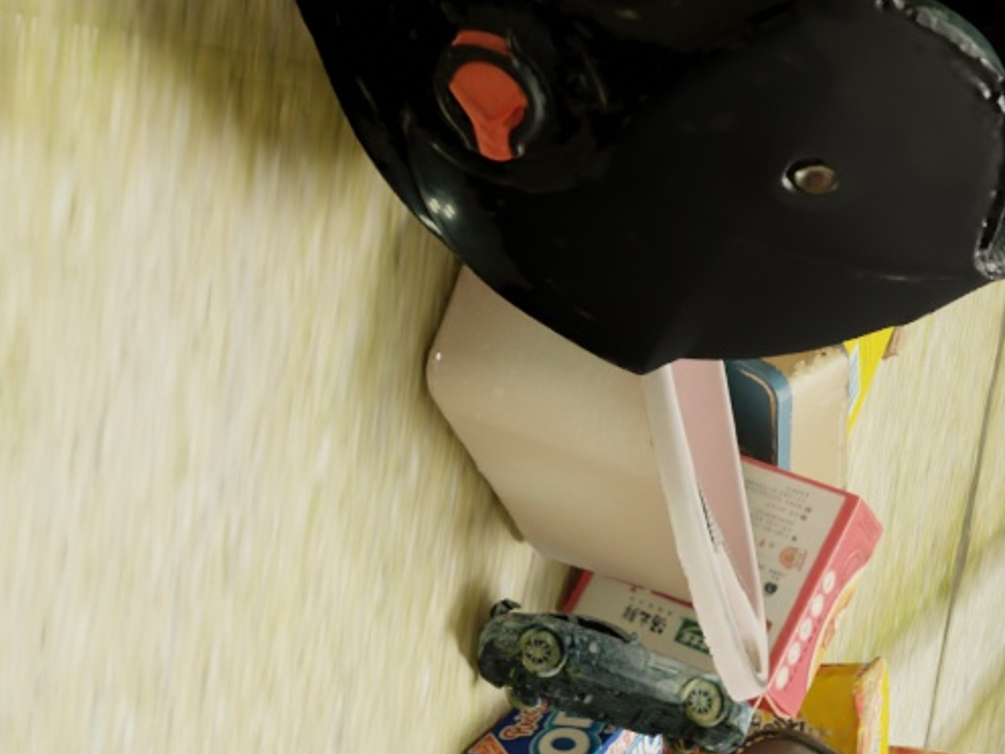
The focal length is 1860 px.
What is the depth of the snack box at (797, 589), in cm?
87.0
